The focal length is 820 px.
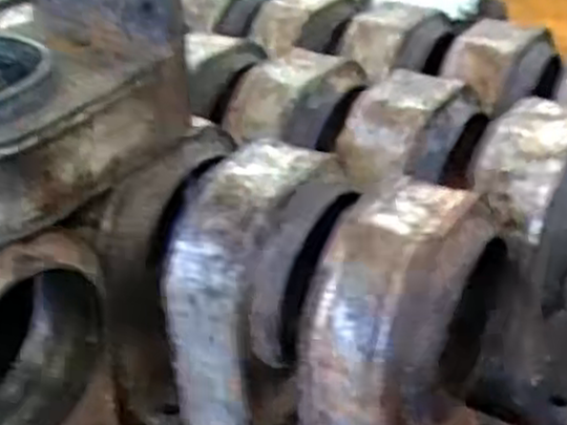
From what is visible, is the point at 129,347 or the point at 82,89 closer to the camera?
the point at 82,89

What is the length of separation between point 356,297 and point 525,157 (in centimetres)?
26.9

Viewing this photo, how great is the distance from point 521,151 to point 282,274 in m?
0.28

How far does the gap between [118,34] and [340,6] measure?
53.2 centimetres

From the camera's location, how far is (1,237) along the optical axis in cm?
62.7

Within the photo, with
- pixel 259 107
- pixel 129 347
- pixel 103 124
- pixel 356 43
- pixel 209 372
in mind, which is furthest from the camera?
pixel 356 43

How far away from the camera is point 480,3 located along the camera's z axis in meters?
1.76

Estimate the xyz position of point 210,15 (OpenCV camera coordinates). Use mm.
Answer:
(-111, -300, 1251)

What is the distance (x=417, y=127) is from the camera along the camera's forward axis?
0.85 meters

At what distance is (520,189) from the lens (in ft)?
2.60

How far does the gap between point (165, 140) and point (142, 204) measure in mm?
64

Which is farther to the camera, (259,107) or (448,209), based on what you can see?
(259,107)

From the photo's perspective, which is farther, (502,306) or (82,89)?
(502,306)

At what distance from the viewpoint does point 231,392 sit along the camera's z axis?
759mm

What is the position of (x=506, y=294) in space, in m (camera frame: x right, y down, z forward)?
(0.218, 0.081, 0.824)

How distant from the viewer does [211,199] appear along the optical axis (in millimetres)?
709

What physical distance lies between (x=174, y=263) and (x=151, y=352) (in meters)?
0.17

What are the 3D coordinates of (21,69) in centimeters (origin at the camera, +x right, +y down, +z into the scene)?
(-23.7, -12.9, 73.1)

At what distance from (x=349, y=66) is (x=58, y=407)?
54.0cm

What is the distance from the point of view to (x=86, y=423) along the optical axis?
0.79 metres

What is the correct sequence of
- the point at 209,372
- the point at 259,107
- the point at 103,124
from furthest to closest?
the point at 259,107
the point at 209,372
the point at 103,124

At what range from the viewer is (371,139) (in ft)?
2.88

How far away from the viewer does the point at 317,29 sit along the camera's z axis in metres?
1.13
